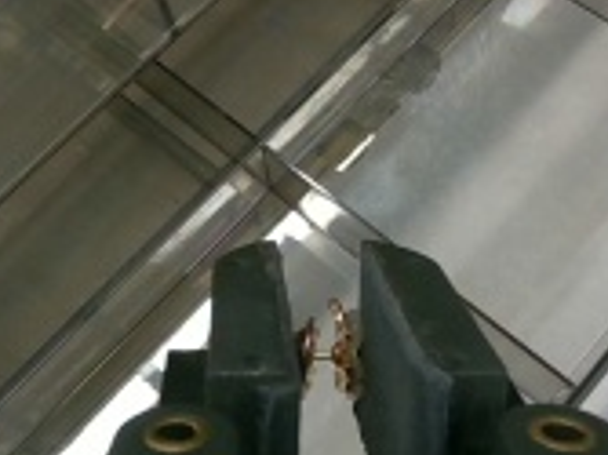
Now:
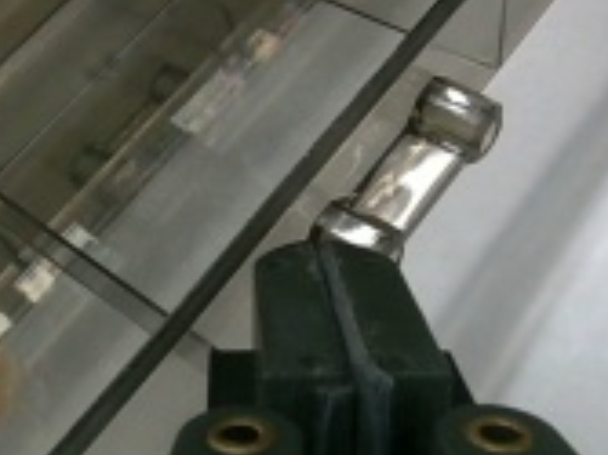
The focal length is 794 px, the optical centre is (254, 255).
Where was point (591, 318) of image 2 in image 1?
out of view
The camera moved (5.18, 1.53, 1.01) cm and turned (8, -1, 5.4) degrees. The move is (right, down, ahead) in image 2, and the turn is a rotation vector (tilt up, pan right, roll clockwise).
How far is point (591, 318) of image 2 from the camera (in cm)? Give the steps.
Same point in image 1: out of view, so can't triangulate
Estimated depth: about 14.8 cm
